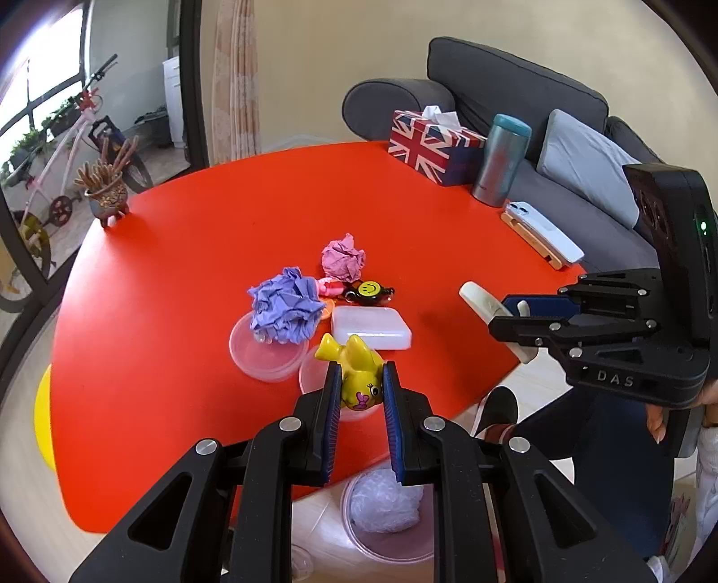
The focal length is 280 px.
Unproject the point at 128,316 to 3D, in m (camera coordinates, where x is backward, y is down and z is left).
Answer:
(-0.208, 0.012, 0.241)

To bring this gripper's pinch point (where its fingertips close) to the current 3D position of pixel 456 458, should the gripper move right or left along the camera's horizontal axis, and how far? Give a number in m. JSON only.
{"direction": "right", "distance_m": 0.025}

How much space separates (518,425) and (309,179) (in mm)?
595

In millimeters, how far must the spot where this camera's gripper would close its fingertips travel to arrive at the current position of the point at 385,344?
62

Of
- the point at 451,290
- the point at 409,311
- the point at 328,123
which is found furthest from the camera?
the point at 328,123

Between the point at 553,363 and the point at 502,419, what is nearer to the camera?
the point at 502,419

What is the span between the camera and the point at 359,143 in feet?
1.752

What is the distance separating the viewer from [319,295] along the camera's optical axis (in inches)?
9.28

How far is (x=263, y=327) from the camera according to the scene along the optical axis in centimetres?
17.3

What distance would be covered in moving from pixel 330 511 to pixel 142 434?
0.505m

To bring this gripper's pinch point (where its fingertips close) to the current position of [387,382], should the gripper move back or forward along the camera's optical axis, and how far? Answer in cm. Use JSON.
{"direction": "back", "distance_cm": 2.7}

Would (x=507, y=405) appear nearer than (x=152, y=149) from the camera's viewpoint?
Yes

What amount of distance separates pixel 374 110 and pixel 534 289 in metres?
0.585

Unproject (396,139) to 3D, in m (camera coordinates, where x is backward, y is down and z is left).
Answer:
(-0.470, -0.323, -0.067)

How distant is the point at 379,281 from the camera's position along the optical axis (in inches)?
10.73

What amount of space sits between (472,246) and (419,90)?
0.549 meters

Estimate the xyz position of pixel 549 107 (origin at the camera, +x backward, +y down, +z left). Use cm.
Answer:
(-64.3, -73.0, -69.2)

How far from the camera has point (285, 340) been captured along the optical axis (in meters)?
0.186

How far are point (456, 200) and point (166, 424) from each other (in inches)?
18.59

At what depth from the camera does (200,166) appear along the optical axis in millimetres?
1210

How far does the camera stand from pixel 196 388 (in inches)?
7.15

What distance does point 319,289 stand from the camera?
22.7 centimetres

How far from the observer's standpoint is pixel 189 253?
27.2 centimetres

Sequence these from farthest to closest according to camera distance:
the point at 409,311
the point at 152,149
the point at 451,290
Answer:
the point at 152,149 > the point at 451,290 > the point at 409,311

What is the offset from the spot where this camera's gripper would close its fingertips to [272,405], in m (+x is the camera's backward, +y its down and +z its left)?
(-0.054, 0.038, 0.066)

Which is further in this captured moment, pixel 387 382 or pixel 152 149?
pixel 152 149

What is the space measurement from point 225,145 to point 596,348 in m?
1.521
